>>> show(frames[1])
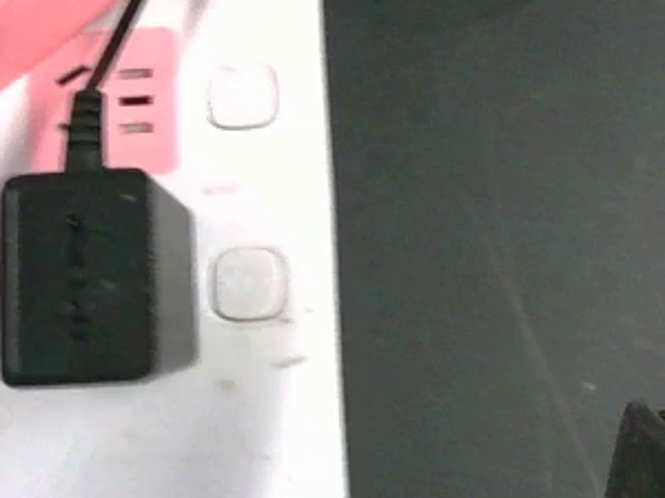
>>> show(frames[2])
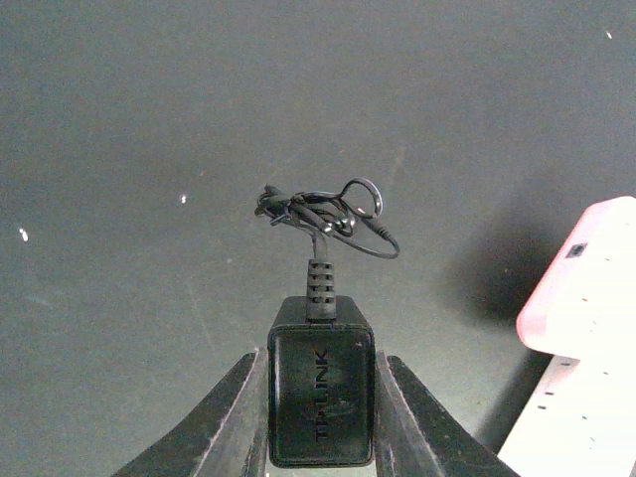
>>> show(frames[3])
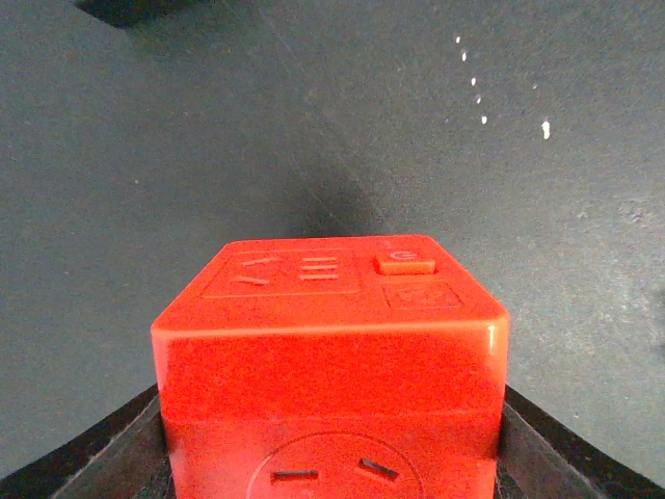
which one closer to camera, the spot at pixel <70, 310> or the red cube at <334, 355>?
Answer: red cube at <334, 355>
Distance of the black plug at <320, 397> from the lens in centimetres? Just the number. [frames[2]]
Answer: 8.7
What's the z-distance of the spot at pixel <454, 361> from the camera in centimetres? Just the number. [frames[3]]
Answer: 6.3
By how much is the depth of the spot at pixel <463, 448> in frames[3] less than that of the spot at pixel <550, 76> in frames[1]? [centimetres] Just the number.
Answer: 15.4
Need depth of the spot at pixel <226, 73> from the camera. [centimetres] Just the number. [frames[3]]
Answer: 13.7
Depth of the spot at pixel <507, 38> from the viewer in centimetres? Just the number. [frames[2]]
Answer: 38.4
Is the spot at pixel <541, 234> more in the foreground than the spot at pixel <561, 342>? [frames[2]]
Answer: No.
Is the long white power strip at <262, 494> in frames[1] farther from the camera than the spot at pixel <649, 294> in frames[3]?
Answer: Yes.
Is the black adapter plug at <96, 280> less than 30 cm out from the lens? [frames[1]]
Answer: Yes.
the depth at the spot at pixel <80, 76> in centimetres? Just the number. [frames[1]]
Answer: 18.7
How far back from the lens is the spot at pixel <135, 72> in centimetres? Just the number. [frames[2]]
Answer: 25.1
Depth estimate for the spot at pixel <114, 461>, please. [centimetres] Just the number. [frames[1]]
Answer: 18.1
